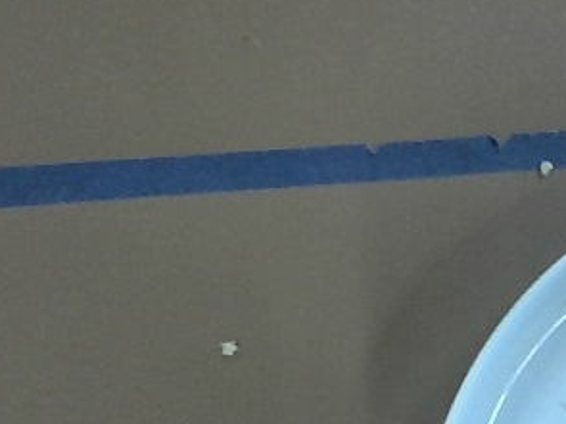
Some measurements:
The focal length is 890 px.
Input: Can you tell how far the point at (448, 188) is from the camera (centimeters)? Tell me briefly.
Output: The depth of the point at (448, 188) is 21.8 cm.
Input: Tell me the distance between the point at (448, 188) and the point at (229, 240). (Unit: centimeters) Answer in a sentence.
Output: The point at (448, 188) and the point at (229, 240) are 5.5 cm apart.
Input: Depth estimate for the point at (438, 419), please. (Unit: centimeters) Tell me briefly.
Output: The point at (438, 419) is at a depth of 21.0 cm.
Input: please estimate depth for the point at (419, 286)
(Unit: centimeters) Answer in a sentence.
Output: Along the camera's viewing axis, the point at (419, 286) is 21.5 cm out.
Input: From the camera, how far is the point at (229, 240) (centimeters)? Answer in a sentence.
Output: The camera sees the point at (229, 240) at a depth of 21.5 cm.
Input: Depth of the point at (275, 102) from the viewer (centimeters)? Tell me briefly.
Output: The camera depth at the point at (275, 102) is 22.1 cm.
